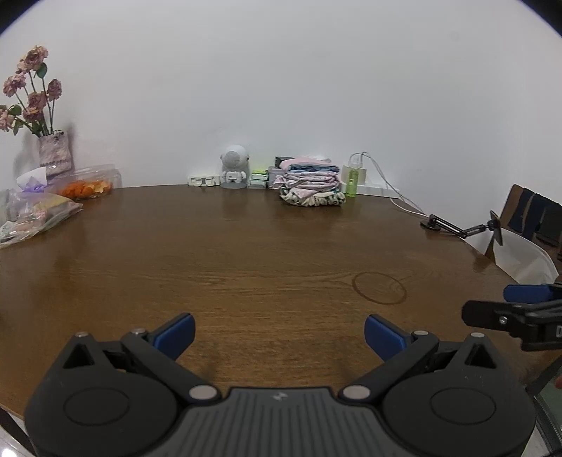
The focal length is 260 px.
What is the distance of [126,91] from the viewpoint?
24.92 inches

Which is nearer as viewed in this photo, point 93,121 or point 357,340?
point 357,340

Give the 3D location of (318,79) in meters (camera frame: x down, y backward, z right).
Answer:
(-0.545, -0.687, 0.115)

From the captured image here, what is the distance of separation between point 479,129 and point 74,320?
132.3 cm

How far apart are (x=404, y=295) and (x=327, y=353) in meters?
0.153

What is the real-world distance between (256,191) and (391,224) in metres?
0.385

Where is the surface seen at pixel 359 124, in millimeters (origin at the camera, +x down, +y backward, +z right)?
(-424, -760, 257)

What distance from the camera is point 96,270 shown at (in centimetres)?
31.8

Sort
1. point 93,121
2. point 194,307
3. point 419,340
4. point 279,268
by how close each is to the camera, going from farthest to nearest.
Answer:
point 93,121 → point 279,268 → point 194,307 → point 419,340

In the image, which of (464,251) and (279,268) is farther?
(464,251)

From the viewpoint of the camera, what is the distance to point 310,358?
222mm

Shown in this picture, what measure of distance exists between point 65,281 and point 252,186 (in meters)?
0.587

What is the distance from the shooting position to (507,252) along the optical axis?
20.66 inches

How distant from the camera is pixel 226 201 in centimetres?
63.6

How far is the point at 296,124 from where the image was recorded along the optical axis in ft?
2.470

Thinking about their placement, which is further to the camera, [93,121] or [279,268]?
[93,121]

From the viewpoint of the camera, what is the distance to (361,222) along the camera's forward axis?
56.1 centimetres

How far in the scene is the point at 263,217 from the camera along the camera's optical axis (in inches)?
21.29

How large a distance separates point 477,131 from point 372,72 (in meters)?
0.523

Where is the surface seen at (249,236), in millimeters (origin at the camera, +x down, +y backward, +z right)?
(-30, -451, -54)

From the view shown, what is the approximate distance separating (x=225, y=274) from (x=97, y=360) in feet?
0.904

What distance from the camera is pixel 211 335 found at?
23.9 cm

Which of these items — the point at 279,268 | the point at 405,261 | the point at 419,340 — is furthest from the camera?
the point at 405,261
